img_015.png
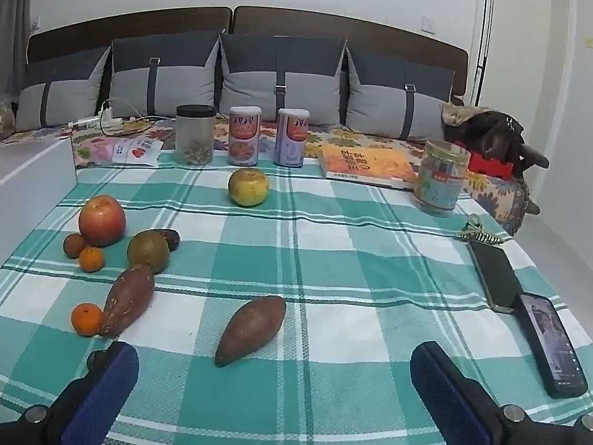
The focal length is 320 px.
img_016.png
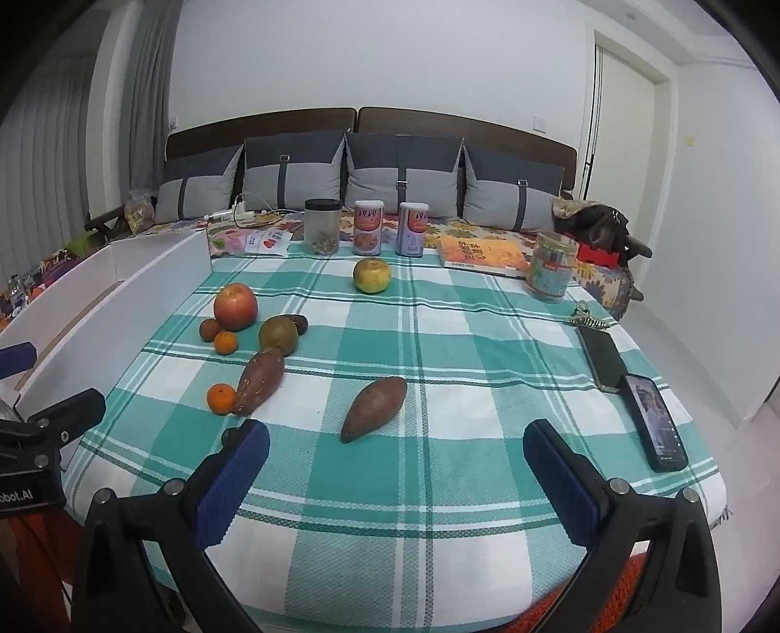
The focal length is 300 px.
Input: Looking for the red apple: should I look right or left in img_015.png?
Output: left
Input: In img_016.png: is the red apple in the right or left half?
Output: left
